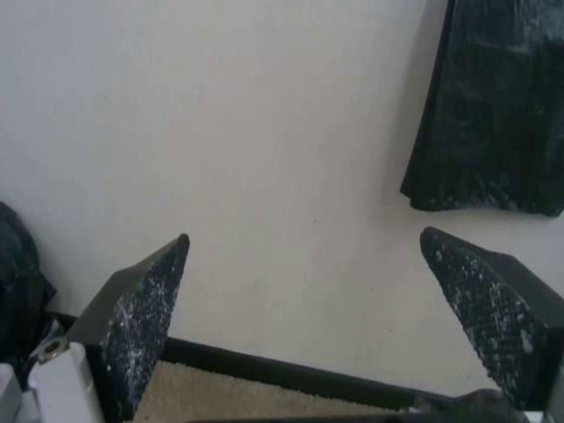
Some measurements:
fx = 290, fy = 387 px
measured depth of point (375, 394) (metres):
0.657
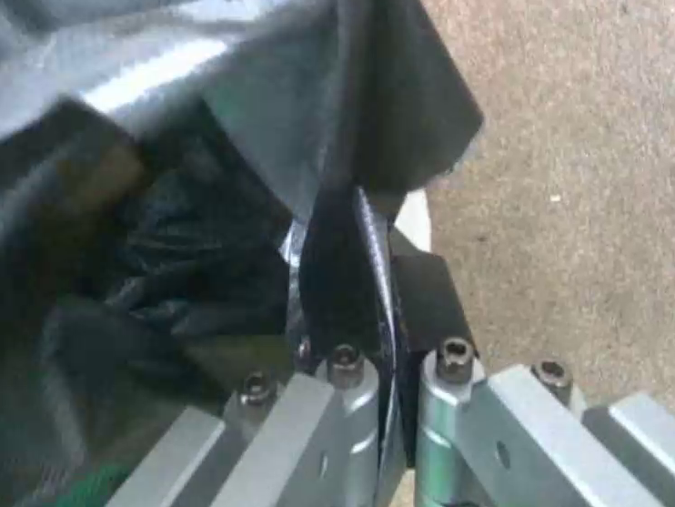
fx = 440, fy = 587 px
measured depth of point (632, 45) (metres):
0.311
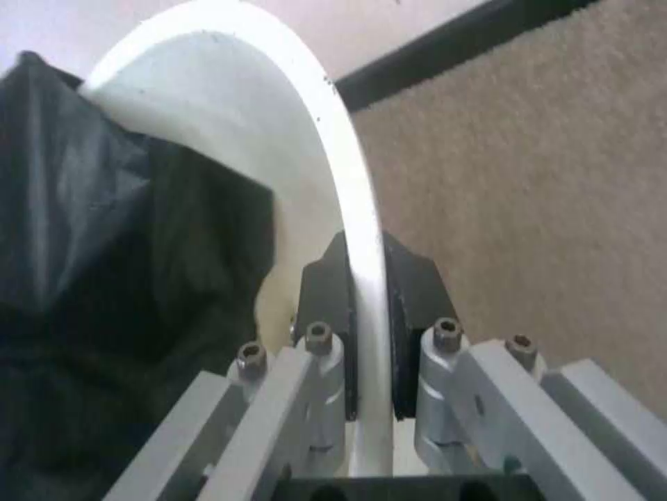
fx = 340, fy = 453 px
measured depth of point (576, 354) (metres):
0.315
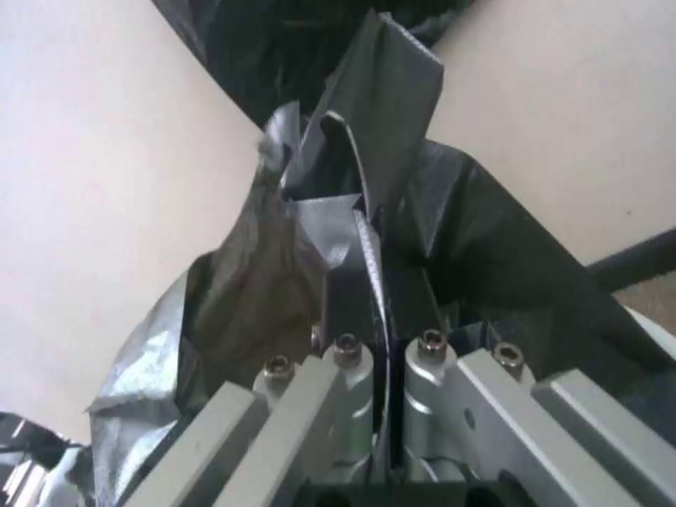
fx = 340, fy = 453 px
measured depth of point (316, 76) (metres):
0.351
